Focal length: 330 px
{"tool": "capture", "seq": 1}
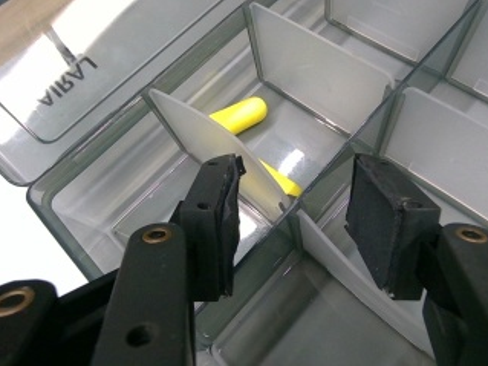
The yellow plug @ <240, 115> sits 137 mm from the camera.
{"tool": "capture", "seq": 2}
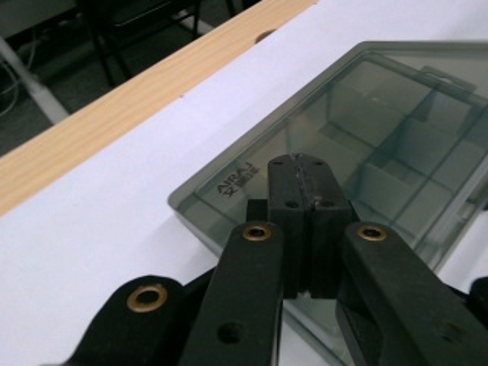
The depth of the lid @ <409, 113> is 218 mm.
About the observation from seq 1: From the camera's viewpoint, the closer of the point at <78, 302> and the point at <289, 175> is the point at <78, 302>.
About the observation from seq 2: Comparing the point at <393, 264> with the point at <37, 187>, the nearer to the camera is the point at <393, 264>.
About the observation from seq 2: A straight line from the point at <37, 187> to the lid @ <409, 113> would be 320 mm long.
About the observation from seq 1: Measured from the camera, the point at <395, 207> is 61 mm away.
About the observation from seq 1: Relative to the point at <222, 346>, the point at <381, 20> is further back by 27 mm.
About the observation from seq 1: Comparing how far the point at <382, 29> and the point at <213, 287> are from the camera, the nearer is the point at <213, 287>.
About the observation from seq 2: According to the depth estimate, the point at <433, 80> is 232 mm from the camera.
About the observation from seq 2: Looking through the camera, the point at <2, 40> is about 1276 mm away.
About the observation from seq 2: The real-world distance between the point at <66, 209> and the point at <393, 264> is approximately 266 mm.
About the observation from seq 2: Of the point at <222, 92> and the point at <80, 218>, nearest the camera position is the point at <80, 218>.
